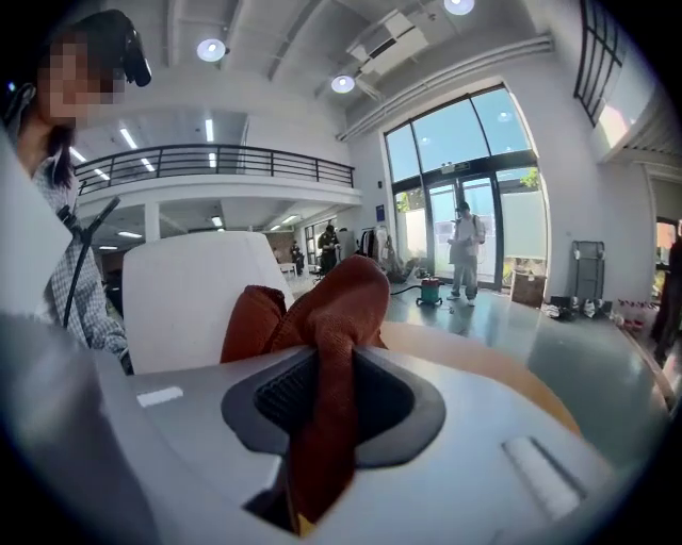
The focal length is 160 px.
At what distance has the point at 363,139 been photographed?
3958 millimetres

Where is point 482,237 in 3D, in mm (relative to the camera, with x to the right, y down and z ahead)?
(2180, -463, 1942)

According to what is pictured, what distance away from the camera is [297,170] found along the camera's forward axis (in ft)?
12.085

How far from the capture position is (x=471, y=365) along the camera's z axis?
1.085ft

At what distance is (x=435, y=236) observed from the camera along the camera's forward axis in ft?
10.736

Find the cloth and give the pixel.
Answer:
(344, 297)

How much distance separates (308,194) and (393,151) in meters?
2.585

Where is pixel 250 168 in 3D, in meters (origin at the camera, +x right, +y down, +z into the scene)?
(-1.968, -2.247, 3.020)

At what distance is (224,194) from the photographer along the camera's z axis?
8.899 ft

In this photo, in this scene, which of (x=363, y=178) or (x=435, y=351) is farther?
(x=363, y=178)

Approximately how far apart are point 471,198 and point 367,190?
2.656m

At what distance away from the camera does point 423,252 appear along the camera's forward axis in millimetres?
3576

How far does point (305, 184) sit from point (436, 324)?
383.8 cm

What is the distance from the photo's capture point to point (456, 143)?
2.381 m

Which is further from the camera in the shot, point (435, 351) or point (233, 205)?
point (233, 205)

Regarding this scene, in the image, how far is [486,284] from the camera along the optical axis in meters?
2.459

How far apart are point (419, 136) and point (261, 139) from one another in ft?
12.635

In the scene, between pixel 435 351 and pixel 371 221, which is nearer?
pixel 435 351
